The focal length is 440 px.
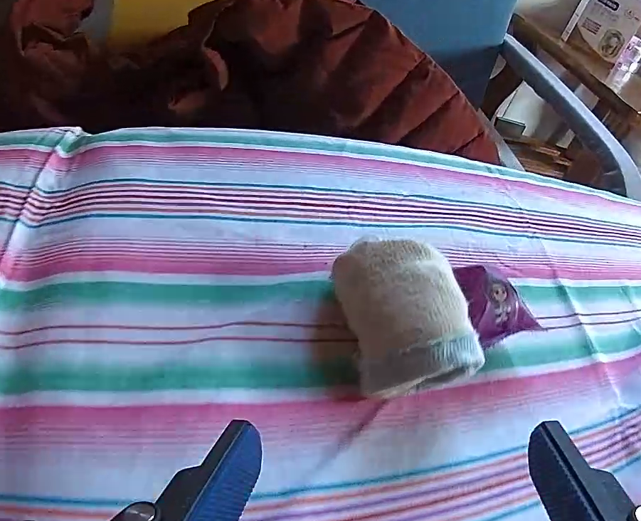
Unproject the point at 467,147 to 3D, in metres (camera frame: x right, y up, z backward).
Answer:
(0.159, 0.129, -0.459)

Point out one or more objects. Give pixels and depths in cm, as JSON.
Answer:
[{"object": "rolled cream sock", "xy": [403, 317], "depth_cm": 17.9}, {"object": "striped tablecloth", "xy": [119, 378], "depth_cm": 16.8}, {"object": "dark red jacket", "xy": [274, 65], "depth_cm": 42.9}, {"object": "small purple packet", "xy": [499, 304], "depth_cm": 20.6}]

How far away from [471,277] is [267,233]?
0.112 m

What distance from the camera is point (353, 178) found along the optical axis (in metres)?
0.295

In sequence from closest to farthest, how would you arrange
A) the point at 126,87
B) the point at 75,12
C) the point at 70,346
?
the point at 70,346 → the point at 126,87 → the point at 75,12

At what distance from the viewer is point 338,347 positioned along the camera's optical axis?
0.204m

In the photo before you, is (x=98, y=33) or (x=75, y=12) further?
(x=98, y=33)

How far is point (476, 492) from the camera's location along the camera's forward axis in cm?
16.6

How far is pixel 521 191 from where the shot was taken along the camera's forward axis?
34.3 cm

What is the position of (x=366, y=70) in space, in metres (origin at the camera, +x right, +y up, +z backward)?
(0.041, 0.199, -0.426)

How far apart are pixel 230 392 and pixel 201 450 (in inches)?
1.13

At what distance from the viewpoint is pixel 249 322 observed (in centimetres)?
20.1

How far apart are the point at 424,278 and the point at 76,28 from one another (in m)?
0.737

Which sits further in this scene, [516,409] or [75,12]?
[75,12]

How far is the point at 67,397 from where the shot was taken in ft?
0.514

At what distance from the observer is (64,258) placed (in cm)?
20.3

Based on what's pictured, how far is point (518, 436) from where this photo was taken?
190 mm

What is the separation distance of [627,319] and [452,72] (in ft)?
2.261
